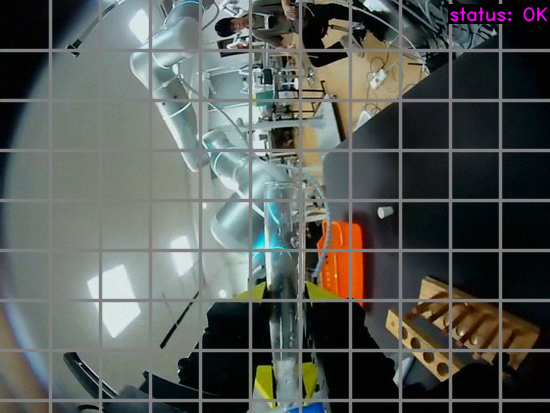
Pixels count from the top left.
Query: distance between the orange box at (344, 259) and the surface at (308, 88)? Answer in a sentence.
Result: I get 3.40 meters.
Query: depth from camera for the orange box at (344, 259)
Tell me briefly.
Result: About 0.44 meters from the camera.
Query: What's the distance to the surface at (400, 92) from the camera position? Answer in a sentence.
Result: It's 0.87 meters away.
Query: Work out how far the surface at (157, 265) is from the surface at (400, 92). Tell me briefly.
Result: Approximately 3.25 meters.
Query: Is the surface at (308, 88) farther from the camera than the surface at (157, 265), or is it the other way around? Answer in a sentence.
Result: My answer is the surface at (308, 88).
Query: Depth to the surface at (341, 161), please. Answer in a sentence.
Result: It's about 0.52 meters away.
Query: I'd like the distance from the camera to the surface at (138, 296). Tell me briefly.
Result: Looks like 1.45 meters.
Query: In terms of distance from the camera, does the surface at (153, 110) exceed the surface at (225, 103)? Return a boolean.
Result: False
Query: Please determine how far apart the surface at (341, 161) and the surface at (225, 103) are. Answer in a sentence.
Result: I'd say 6.09 meters.
